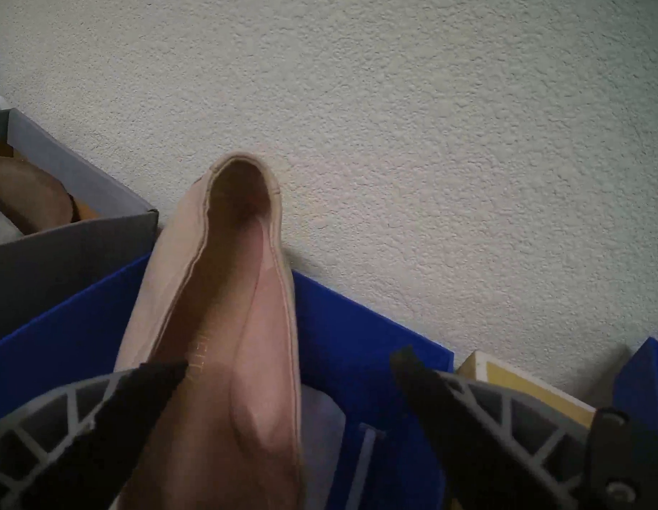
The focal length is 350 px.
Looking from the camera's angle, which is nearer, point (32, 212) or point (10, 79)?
point (32, 212)

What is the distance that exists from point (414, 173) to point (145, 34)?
213mm

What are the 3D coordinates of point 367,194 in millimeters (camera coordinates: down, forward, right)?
(-40, 227, 25)

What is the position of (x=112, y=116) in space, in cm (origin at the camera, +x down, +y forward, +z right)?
(-11.9, 26.7, -18.0)

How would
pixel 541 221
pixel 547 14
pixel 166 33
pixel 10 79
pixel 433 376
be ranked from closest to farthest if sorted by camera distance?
pixel 433 376 < pixel 547 14 < pixel 541 221 < pixel 166 33 < pixel 10 79

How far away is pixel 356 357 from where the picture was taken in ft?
0.666

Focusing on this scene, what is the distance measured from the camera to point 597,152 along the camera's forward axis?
6.78 inches

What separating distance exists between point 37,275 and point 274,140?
16.1 centimetres

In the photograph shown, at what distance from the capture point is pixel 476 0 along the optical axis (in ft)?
0.528

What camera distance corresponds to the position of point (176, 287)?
12.7cm

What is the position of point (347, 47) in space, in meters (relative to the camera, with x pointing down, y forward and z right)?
(-0.116, 0.192, 0.012)

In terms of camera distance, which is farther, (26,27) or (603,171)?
(26,27)

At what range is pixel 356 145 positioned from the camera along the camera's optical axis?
0.215 metres

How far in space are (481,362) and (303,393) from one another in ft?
0.361

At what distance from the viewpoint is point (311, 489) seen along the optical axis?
18.1cm

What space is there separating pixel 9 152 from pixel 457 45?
0.306 meters

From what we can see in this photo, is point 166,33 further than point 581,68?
Yes

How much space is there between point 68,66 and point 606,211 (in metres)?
0.411

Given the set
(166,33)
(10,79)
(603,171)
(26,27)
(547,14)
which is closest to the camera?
(547,14)

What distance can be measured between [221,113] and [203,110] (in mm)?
15

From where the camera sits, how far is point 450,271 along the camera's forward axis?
23.0cm

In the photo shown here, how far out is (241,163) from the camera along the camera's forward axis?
14.1 cm

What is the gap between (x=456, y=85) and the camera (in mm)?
183
